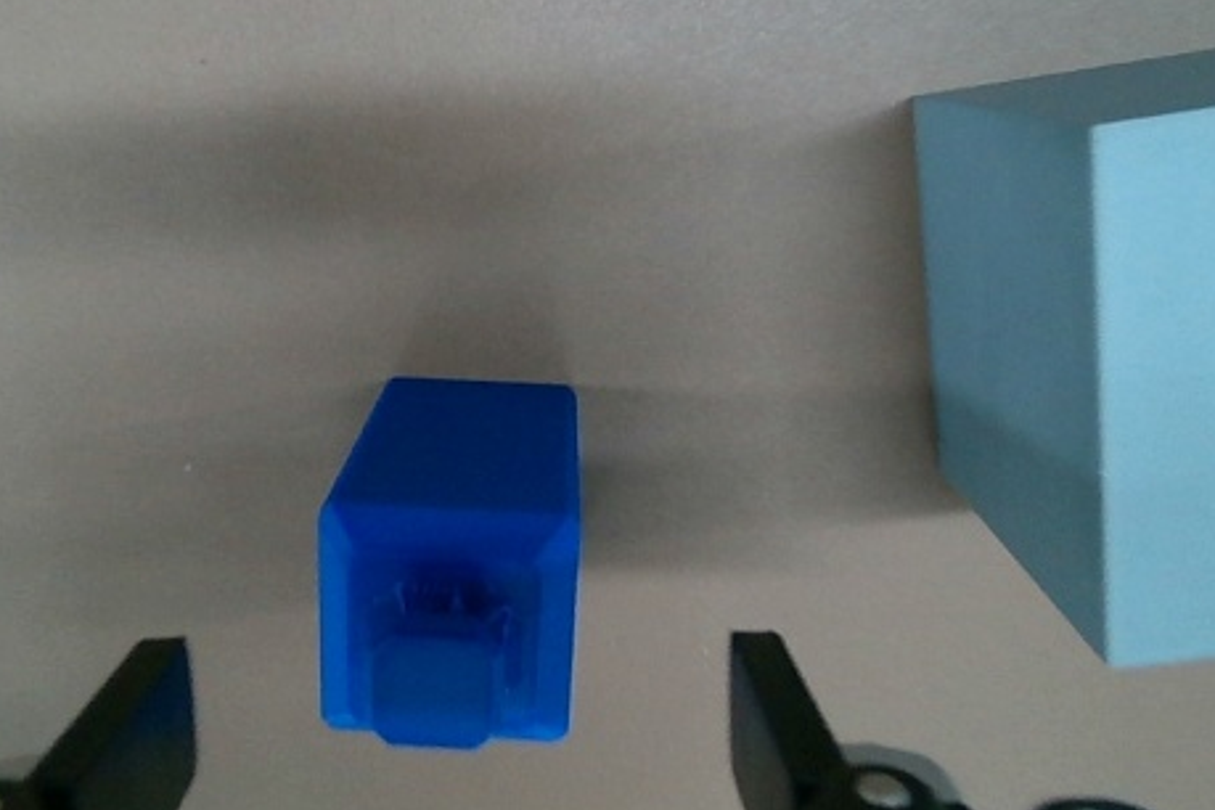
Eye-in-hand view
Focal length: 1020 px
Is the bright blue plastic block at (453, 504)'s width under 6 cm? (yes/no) Yes.
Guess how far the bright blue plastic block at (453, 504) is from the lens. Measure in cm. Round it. The camera is 18 cm from the bright blue plastic block at (453, 504).
